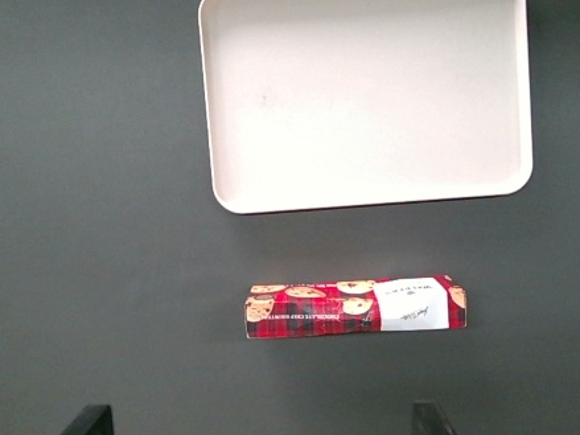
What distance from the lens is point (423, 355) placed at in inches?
24.10

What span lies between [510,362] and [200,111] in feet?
1.571

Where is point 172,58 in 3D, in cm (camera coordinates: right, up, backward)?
(-13.9, 18.6, -61.4)

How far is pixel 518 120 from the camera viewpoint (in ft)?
1.971

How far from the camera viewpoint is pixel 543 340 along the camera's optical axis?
60.4 centimetres

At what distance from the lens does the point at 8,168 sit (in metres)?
0.627

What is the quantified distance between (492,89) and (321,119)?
20.2cm

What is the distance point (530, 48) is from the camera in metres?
0.598

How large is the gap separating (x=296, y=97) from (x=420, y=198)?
0.189m

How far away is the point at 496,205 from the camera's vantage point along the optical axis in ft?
1.981

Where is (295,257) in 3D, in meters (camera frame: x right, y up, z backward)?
(0.006, -0.048, -0.616)

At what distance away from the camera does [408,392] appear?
614 mm

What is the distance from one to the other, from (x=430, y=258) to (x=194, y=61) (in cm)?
36.3

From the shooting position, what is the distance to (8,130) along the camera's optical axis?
625 millimetres

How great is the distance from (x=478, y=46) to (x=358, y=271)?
0.297 meters

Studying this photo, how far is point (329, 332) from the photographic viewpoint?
20.39 inches

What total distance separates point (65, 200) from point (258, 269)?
0.248 meters

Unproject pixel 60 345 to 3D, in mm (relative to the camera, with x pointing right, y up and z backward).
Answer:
(-285, -159, -630)
